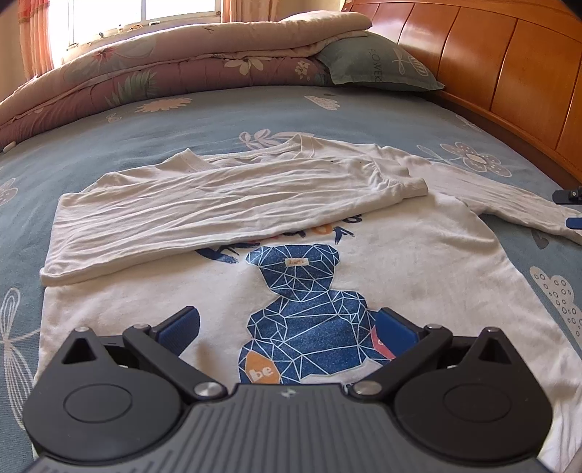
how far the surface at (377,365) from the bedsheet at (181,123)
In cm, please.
distance from the surface at (377,365) to the bedsheet at (181,123) is roughly 49.2 cm

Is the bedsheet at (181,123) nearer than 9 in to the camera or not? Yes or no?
No

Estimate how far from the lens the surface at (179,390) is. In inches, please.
In camera coordinates, the surface at (179,390) has a depth of 2.4 in.

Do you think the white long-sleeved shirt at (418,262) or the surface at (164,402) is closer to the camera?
Between the white long-sleeved shirt at (418,262) and the surface at (164,402), the lens is nearest to the surface at (164,402).

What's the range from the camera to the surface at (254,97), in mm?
The surface at (254,97) has a depth from the camera of 598 mm.

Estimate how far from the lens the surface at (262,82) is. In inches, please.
Measured from the camera, the surface at (262,82) is 28.5 in away.

